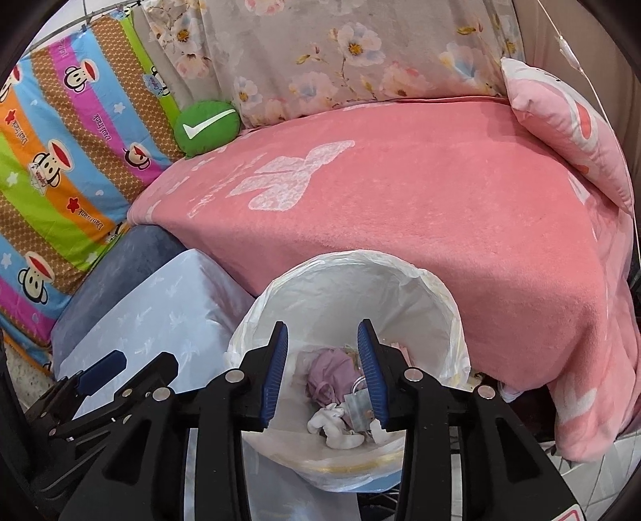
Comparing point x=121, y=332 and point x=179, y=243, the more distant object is point x=179, y=243.
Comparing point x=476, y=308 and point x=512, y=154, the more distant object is point x=512, y=154.
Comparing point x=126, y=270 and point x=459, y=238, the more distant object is point x=126, y=270.
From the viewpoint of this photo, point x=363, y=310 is 0.365 metres away.
